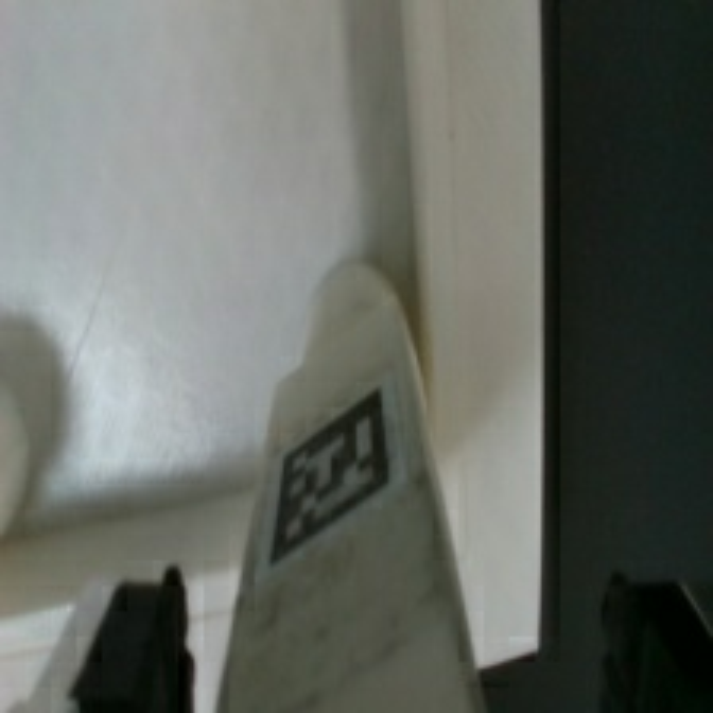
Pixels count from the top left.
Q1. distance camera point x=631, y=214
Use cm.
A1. Depth: 14.6 centimeters.

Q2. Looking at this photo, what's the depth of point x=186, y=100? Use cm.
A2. That's 13.4 centimeters.

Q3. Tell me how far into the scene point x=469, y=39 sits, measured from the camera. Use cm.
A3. Roughly 10.9 centimeters.

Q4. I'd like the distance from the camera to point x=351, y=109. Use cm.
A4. Around 13.5 centimeters.

